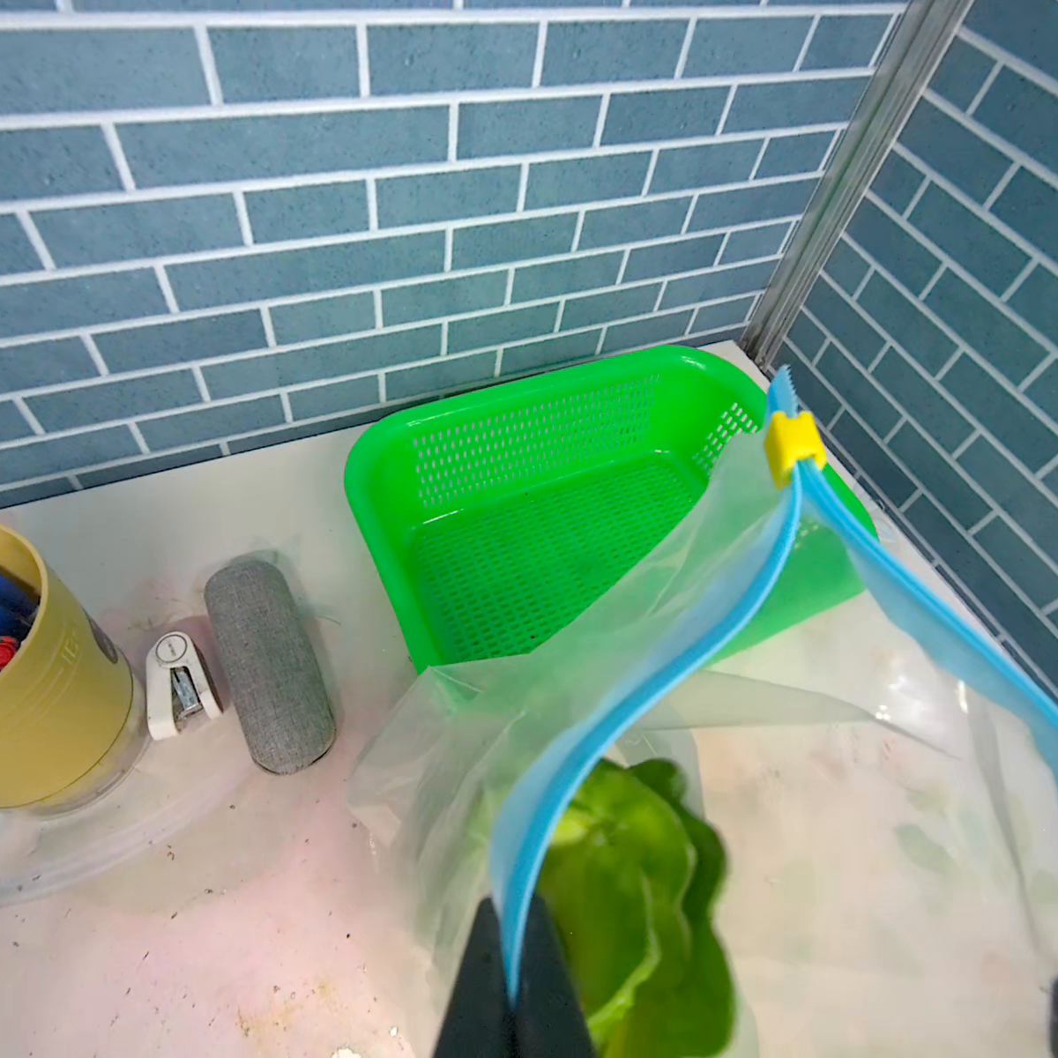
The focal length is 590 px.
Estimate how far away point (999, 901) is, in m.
0.437
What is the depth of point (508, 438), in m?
0.515
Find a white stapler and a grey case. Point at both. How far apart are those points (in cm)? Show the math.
White stapler: pixel (180, 689), depth ≈ 40.9 cm
Grey case: pixel (268, 659), depth ≈ 41.7 cm
Difference across the image ≈ 6.0 cm
Depth difference = 41.7 - 40.9 = 0.8 cm
Straight-line distance = √(difference across the image² + depth difference²) = √(6.0² + 0.8²) = 6.1 cm
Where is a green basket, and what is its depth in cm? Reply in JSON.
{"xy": [521, 487], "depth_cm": 56.0}
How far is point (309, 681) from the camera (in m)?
0.421
